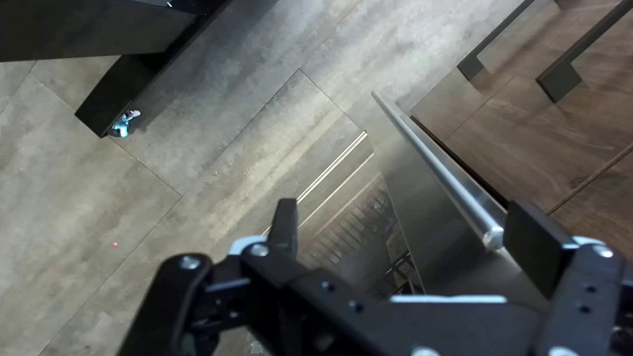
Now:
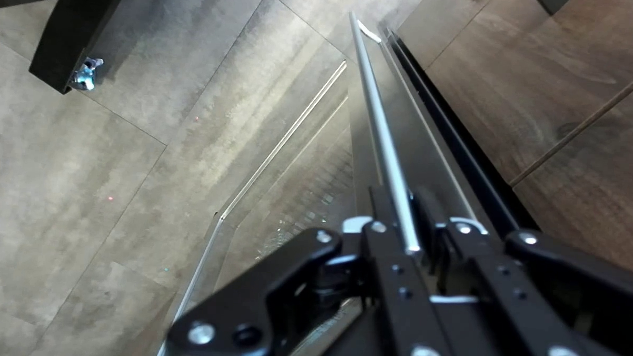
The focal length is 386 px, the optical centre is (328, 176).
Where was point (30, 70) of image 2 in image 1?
[76, 114]
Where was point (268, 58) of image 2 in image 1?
[291, 124]
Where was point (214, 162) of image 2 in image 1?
[224, 216]
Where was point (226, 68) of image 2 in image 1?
[251, 130]
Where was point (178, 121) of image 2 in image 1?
[197, 174]
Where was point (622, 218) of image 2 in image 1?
[630, 238]
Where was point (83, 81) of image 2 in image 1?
[118, 129]
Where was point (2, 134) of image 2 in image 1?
[24, 172]
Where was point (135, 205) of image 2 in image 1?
[138, 253]
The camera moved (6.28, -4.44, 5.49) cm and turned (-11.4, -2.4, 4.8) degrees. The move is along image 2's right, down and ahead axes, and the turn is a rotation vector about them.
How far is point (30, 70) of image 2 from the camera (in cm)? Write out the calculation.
Same point in image 1: (76, 114)
Lens distortion: small
With the camera's turn undone = (76, 114) rotated by (11.4, 2.4, -4.8) degrees = (80, 56)
Parallax in x = 80 − 30 = 50 px
Pixels from centre = 80 − 328 = -248 px
Depth = (focal length × move right − pixels from centre × move ahead) / parallax = (386 × 6.28 − (-248) × 5.49) / 50 = (2424.08 − (-1361.52)) / 50 = 3785.6 / 50 = 75.7 cm
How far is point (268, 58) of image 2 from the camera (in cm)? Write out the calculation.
Same point in image 1: (291, 124)
Lens distortion: small
With the camera's turn undone = (291, 124) rotated by (11.4, 2.4, -4.8) degrees = (298, 46)
Parallax in x = 298 − 268 = 30 px
Pixels from centre = 298 − 328 = -30 px
Depth = (focal length × move right − pixels from centre × move ahead) / parallax = (386 × 6.28 − (-30) × 5.49) / 30 = (2424.08 − (-164.7)) / 30 = 2588.78 / 30 = 86.3 cm
